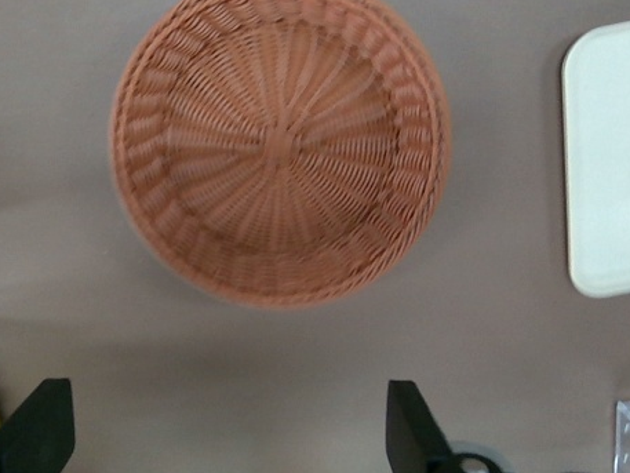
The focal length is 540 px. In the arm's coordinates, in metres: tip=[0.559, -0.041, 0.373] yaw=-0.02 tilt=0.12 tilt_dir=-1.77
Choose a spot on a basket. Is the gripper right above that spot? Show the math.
Basket: at (280, 126)
Where the gripper would land: (266, 166)
Offset right in the image ~ 0.013 m
Offset up in the image ~ 0.038 m
Image right, in the arm's axes = (cos(yaw), sin(yaw)) = (cos(-0.02), sin(-0.02)) = (1.000, -0.020)
Image up, in the arm's axes = (-sin(yaw), cos(yaw)) = (0.020, 1.000)
Move = offset right * image right + offset up * image up = 0.013 * (1.000, -0.020) + 0.038 * (0.020, 1.000) = (0.014, 0.038) m
Target = tip + move = (0.559, -0.041) + (0.014, 0.038) = (0.573, -0.003) m
Length of the move = sqrt(0.014**2 + 0.038**2) = 0.040 m
Lined up (within 0.02 m)? 0.040 >= 0.02, so no
